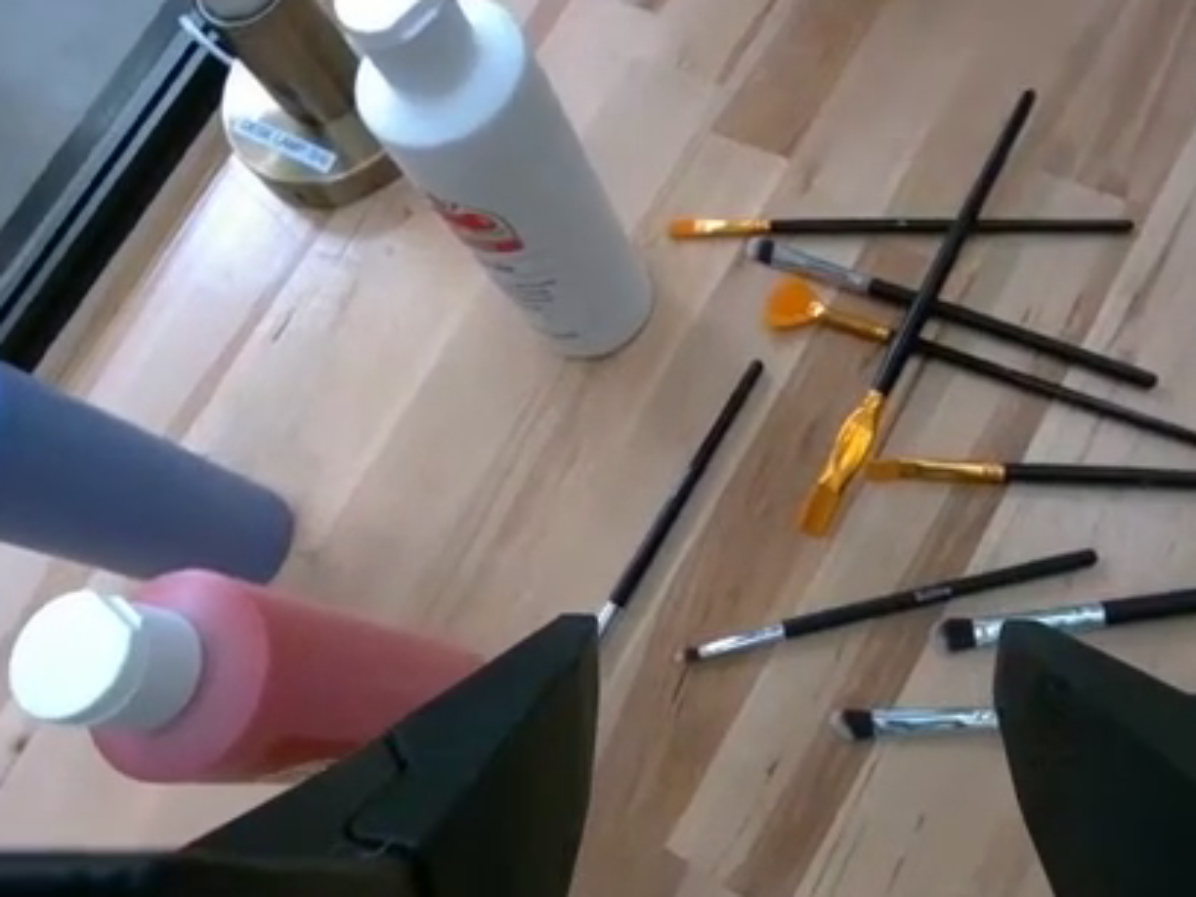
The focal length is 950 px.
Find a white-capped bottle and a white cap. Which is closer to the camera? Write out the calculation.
White-capped bottle: pixel (455, 101), depth ~ 24.4 cm
White cap: pixel (104, 652), depth ~ 18.9 cm
Compare the depths: 18.9 < 24.4
Closer to the camera: white cap
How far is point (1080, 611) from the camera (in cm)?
30.2
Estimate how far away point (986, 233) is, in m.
0.350
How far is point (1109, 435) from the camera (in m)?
0.320
